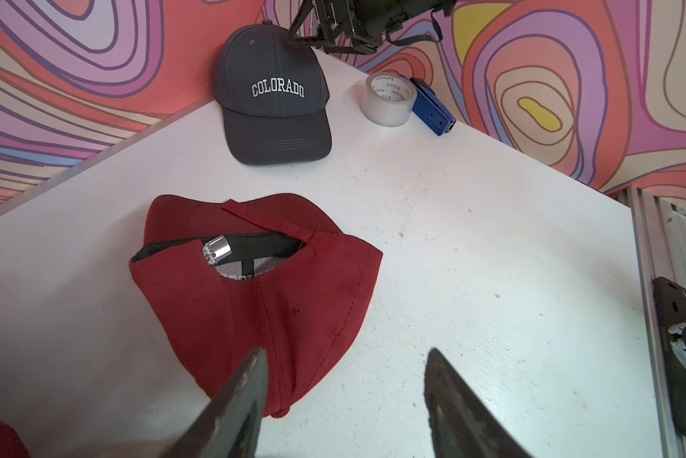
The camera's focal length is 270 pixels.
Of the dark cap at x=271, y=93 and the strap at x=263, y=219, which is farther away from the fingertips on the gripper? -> The dark cap.
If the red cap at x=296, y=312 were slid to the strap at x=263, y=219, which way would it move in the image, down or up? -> Up.
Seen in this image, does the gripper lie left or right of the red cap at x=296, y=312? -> Right.
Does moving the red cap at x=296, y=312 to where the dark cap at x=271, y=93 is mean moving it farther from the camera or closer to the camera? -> Farther.
